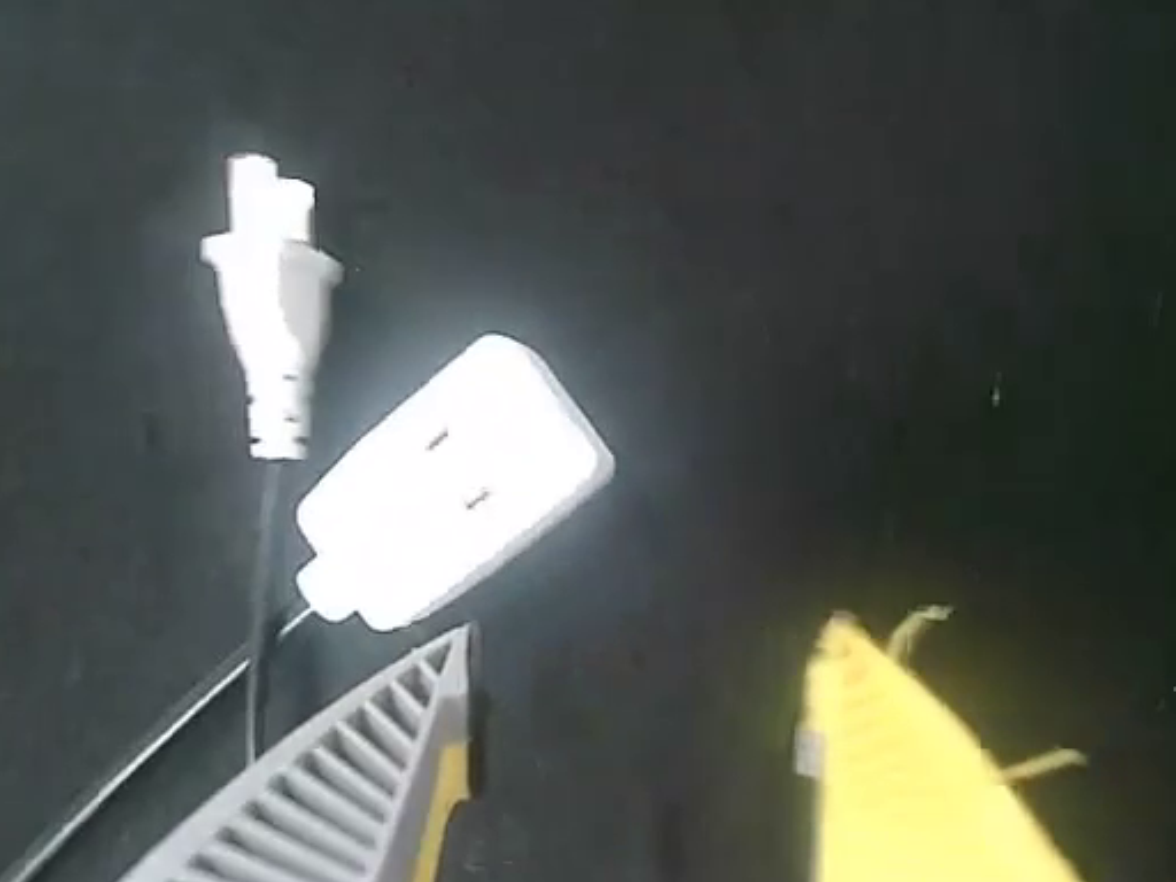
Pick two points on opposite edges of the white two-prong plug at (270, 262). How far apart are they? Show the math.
Actual size ≈ 5.0 cm
Edges: (243, 154), (309, 412)
Size in pixels = √((309 - 243)² + (412 - 154)²) = 266 px
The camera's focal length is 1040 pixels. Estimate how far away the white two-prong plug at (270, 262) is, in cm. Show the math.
Distance = focal length × actual size / size in pixels = 1040 × 5.0 / 266 = 19.5 cm
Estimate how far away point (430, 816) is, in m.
0.106
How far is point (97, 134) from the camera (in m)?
0.214
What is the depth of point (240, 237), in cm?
18.3
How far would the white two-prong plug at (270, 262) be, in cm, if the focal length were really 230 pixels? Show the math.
Distance = focal length × actual size / size in pixels = 230 × 5.0 / 266 = 4.3 cm
